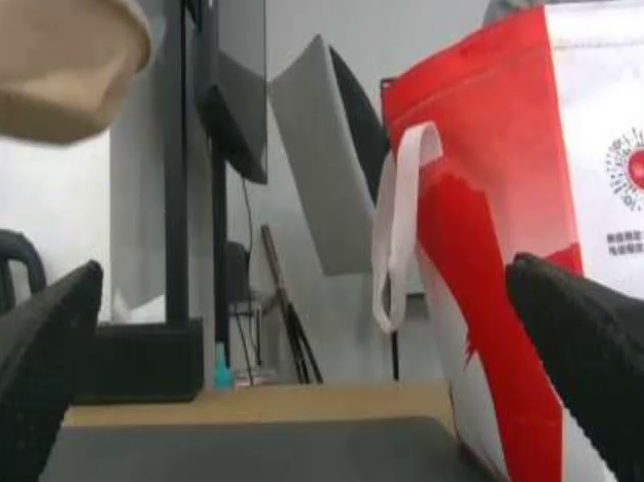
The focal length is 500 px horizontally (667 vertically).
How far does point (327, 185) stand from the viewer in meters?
2.028

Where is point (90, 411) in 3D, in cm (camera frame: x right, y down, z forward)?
(-38.3, 21.3, 79.3)

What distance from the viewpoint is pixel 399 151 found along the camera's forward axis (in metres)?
0.427

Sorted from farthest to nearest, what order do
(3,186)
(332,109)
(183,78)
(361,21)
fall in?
(361,21) > (332,109) > (183,78) > (3,186)

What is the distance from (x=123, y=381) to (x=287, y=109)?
1.361 meters

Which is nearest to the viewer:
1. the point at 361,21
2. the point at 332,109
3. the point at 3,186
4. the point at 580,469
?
the point at 580,469

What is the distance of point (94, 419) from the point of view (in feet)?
2.493

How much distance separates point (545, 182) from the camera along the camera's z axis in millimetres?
374

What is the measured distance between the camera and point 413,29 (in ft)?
10.358

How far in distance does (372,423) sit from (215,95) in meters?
0.541

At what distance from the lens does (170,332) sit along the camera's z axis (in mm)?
839

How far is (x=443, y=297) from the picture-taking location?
426mm

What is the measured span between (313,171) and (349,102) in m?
0.301

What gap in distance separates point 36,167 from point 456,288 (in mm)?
852

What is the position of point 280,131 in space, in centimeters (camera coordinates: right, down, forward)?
(-18.1, -35.5, 213.9)

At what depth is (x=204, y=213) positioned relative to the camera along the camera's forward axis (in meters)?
1.505

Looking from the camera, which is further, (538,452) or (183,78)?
(183,78)

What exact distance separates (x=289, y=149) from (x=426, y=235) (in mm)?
1753

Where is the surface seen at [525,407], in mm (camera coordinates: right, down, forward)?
(143, 89, 375)

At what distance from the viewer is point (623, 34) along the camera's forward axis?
1.234 ft

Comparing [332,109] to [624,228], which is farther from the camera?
[332,109]

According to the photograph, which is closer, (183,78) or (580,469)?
(580,469)

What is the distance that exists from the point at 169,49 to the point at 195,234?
1.275 ft
